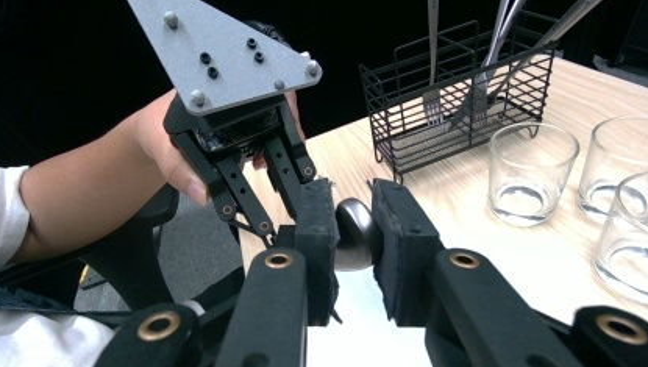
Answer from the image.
Input: Give me the depth of point (344, 114). Answer in inches.
Output: approximately 48.3in
Input: point (614, 111) or point (19, 222) nearer to camera
Output: point (19, 222)
Input: Point (494, 44) is how far from the camera (inches)?
Output: approximately 16.6in
Input: what depth is point (636, 74) at
Answer in inches.
Output: approximately 59.7in
Input: Report the depth value at point (117, 250). Answer in inches.
Output: approximately 16.5in
Input: From the camera, how far is point (634, 217) (inches)?
Output: approximately 9.6in
Input: Roughly how far is point (494, 44) from point (19, 222) in the actual scene (inches)?
Output: approximately 22.5in
